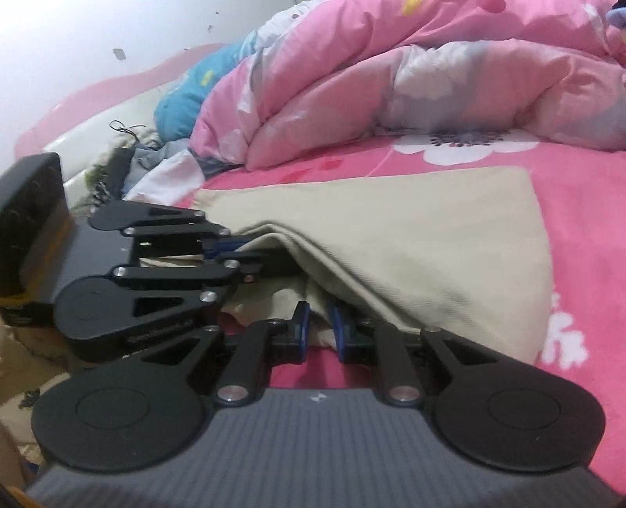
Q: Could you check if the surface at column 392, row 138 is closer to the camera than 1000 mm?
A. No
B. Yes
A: B.
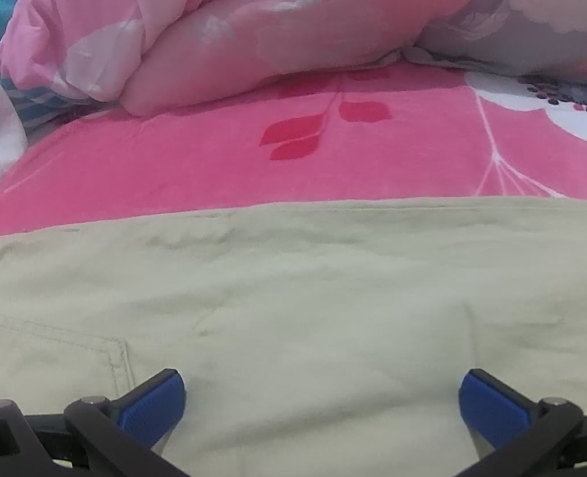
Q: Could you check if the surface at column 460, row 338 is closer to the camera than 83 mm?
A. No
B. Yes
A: A.
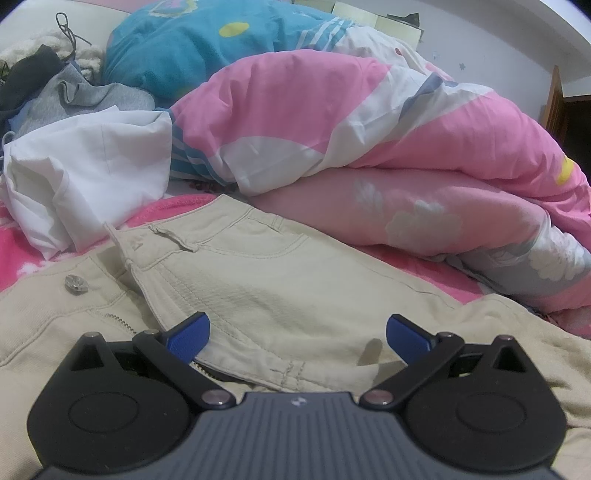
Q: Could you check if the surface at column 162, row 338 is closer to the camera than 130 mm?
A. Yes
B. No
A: A.
